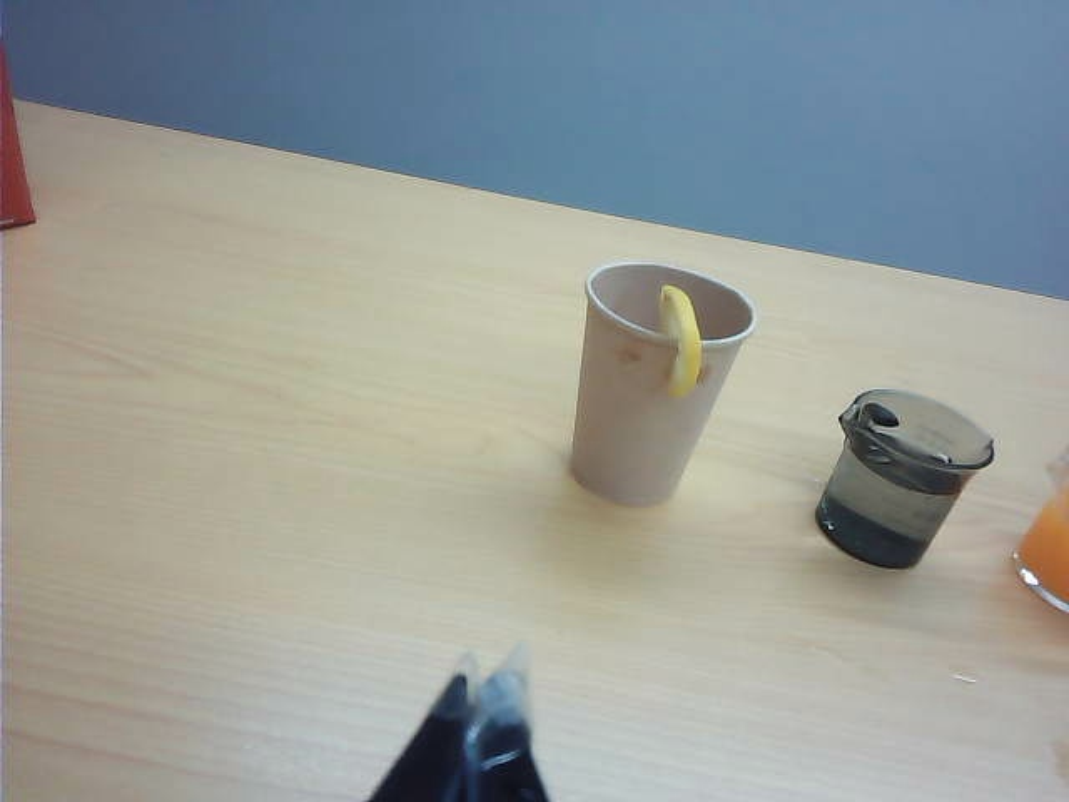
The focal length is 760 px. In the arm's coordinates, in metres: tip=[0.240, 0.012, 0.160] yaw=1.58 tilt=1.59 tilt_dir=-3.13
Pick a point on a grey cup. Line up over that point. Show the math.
Grey cup: pixel (904, 478)
Where the gripper would land: below the image
Error right in the image ≈ 0.167 m
Error up in the image ≈ 0.202 m
Image right, in the arm's axes = (cos(yaw), sin(yaw)) = (cos(1.58), sin(1.58)) = (-0.009, 1.000)
Image up, in the arm's axes = (-sin(yaw), cos(yaw)) = (-1.000, -0.009)
Move = error right × image right + error up × image up = 0.167 × (-0.009, 1.000) + 0.202 × (-1.000, -0.009) = (-0.204, 0.165) m
New position = tip + move = (0.240, 0.012) + (-0.204, 0.165) = (0.036, 0.177) m
Length of the move = √((-0.204)² + 0.165²) = 0.262 m
Lined up before the move (within 0.02 m)? 0.262 ≥ 0.02, so no
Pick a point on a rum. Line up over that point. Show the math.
Rum: pixel (882, 510)
Where the gripper would land: below the image
Error right in the image ≈ 0.165 m
Error up in the image ≈ 0.204 m
Image right, in the arm's axes = (cos(yaw), sin(yaw)) = (cos(1.58), sin(1.58)) = (-0.009, 1.000)
Image up, in the arm's axes = (-sin(yaw), cos(yaw)) = (-1.000, -0.009)
Move = error right × image right + error up × image up = 0.165 × (-0.009, 1.000) + 0.204 × (-1.000, -0.009) = (-0.205, 0.163) m
New position = tip + move = (0.240, 0.012) + (-0.205, 0.163) = (0.035, 0.175) m
Length of the move = √((-0.205)² + 0.163²) = 0.262 m
Lined up before the move (within 0.02 m)? 0.262 ≥ 0.02, so no
